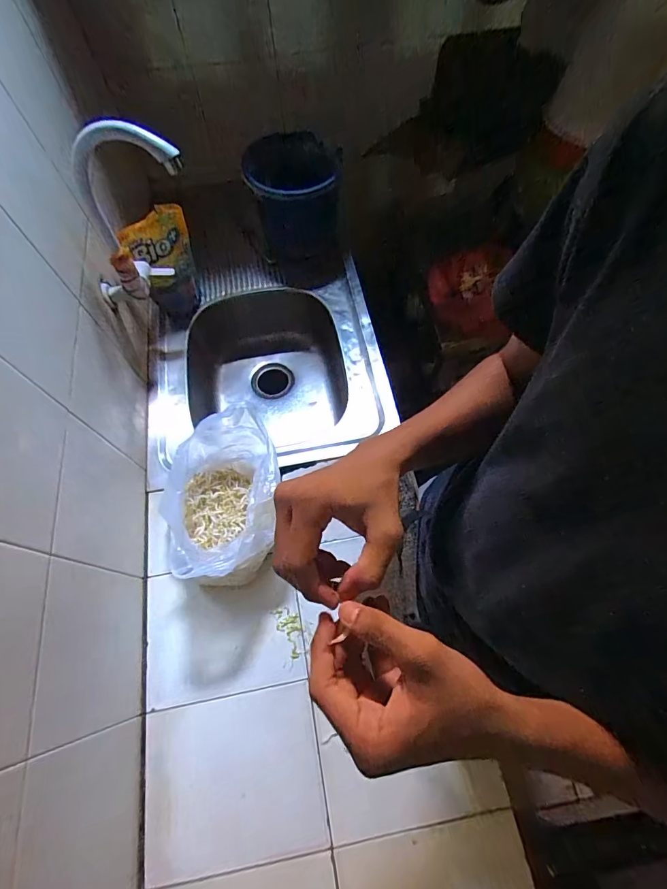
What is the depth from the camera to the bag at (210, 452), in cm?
68.3
